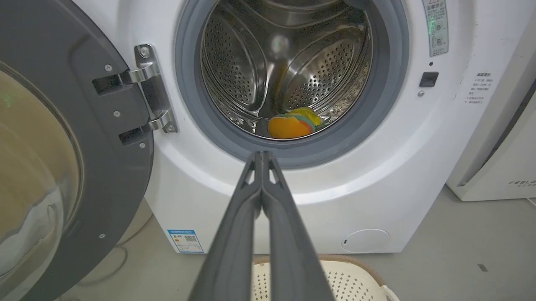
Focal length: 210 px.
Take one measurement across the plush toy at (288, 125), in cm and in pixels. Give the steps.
Actual size ≈ 16.1 cm
Endpoints: (269, 132), (318, 116)
Size in the image = √((318 - 269)² + (132 - 116)²) = 52 px
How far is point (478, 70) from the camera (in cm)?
26.6
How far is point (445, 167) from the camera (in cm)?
36.2
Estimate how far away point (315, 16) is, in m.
0.578
